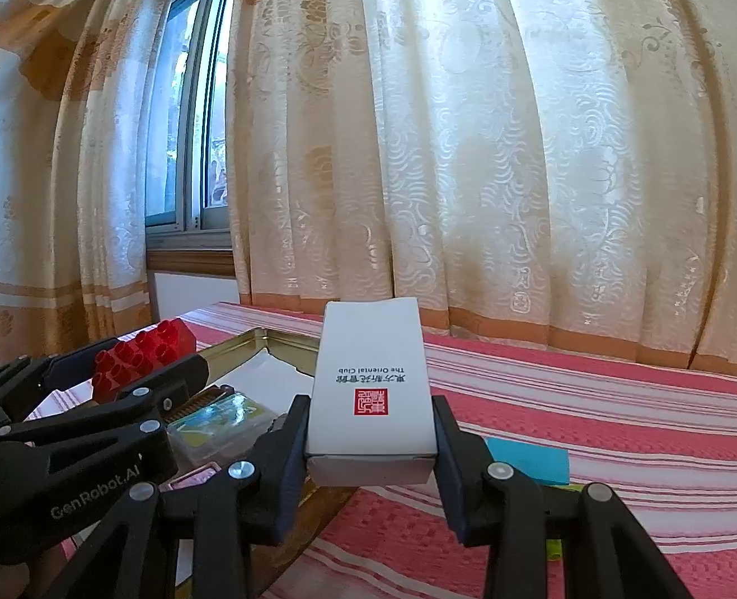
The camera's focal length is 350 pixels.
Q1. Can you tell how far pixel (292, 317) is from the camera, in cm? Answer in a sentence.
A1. Pixel (292, 317) sits 59.9 cm from the camera.

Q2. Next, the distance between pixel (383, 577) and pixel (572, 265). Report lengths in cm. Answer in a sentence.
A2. The distance of pixel (383, 577) from pixel (572, 265) is about 44.5 cm.

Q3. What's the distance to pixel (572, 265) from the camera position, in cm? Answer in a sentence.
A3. The camera is separated from pixel (572, 265) by 42.4 cm.

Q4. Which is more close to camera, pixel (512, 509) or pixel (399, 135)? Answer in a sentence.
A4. Of pixel (512, 509) and pixel (399, 135), nearest the camera position is pixel (512, 509).

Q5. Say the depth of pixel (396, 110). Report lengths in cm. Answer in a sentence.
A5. Looking through the camera, pixel (396, 110) is about 44.0 cm away.

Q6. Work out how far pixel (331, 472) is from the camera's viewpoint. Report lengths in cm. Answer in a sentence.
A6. From where the picture was taken, pixel (331, 472) is about 9.9 cm away.

